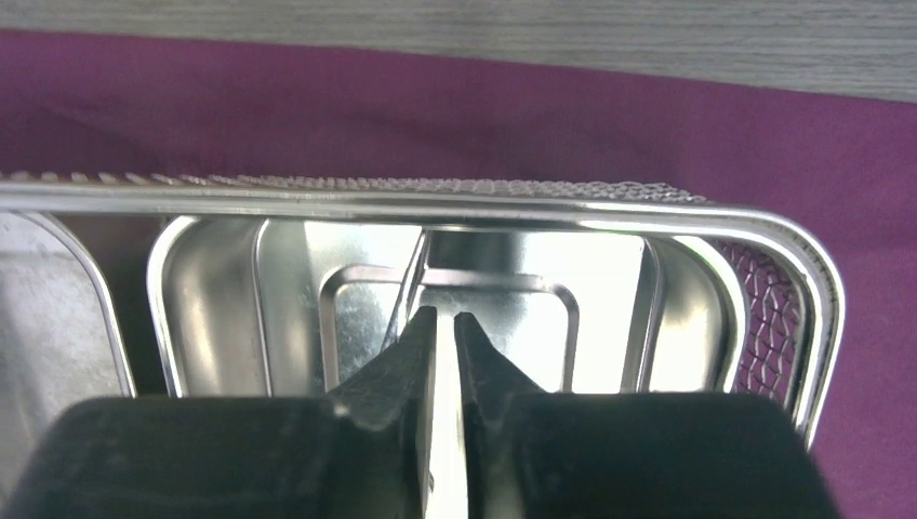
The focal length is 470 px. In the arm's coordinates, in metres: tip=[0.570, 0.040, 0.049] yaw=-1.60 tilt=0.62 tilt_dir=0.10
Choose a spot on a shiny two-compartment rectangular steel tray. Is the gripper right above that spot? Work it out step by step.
Shiny two-compartment rectangular steel tray: at (638, 289)
Going straight down, the gripper lands at: (449, 301)
Offset right in the picture ≈ 0.066 m
Offset up in the picture ≈ 0.007 m
Picture right, in the arm's axes = (cos(yaw), sin(yaw)) = (cos(-1.60), sin(-1.60)) = (-0.029, -1.000)
Picture up, in the arm's axes = (-sin(yaw), cos(yaw)) = (1.000, -0.029)
Move = offset right × picture right + offset up × picture up = 0.066 × (-0.029, -1.000) + 0.007 × (1.000, -0.029) = (0.005, -0.066) m
New position = tip + move = (0.570, 0.040) + (0.005, -0.066) = (0.575, -0.026) m
Distance to move = √(0.005² + (-0.066)²) = 0.066 m
Lined up (within 0.02 m)? 0.066 ≥ 0.02, so no
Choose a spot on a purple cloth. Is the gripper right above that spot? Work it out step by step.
Purple cloth: at (138, 105)
Going straight down, the gripper lands at: (449, 301)
Offset right in the picture ≈ -0.110 m
Offset up in the picture ≈ 0.069 m
Picture right, in the arm's axes = (cos(yaw), sin(yaw)) = (cos(-1.60), sin(-1.60)) = (-0.029, -1.000)
Picture up, in the arm's axes = (-sin(yaw), cos(yaw)) = (1.000, -0.029)
Move = offset right × picture right + offset up × picture up = -0.110 × (-0.029, -1.000) + 0.069 × (1.000, -0.029) = (0.072, 0.108) m
New position = tip + move = (0.570, 0.040) + (0.072, 0.108) = (0.642, 0.148) m
Distance to move = √(0.072² + 0.108²) = 0.130 m
Lined up (within 0.02 m)? 0.130 ≥ 0.02, so no
